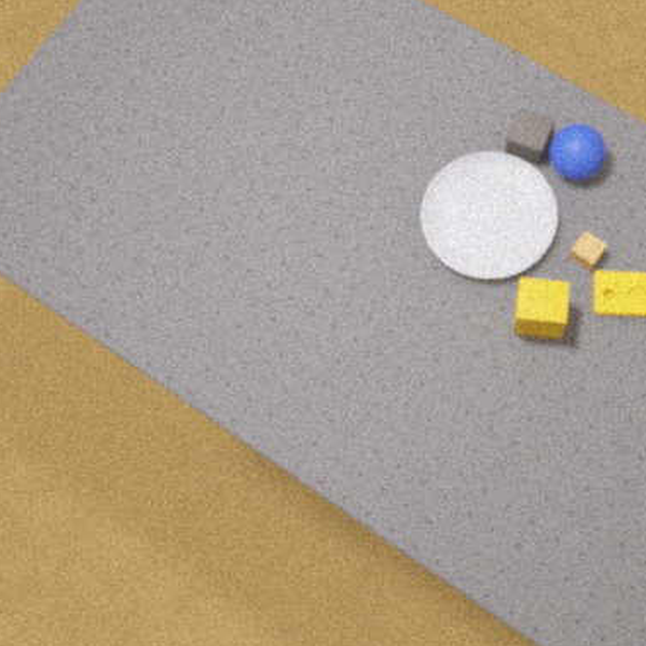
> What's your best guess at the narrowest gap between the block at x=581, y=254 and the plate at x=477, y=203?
~2.3 cm
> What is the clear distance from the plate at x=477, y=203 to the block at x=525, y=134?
~0.6 cm
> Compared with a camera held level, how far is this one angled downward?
~72 degrees
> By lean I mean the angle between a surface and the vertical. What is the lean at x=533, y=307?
~90 degrees
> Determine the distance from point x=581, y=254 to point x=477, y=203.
~12.3 cm
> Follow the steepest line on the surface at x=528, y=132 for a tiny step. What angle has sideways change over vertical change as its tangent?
~90 degrees
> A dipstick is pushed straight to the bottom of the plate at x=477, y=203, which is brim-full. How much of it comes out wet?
~1.4 cm
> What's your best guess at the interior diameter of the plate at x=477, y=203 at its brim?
~13.2 cm
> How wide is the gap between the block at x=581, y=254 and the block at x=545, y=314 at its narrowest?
~4.0 cm
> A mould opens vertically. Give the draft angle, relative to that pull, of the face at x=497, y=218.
~90 degrees
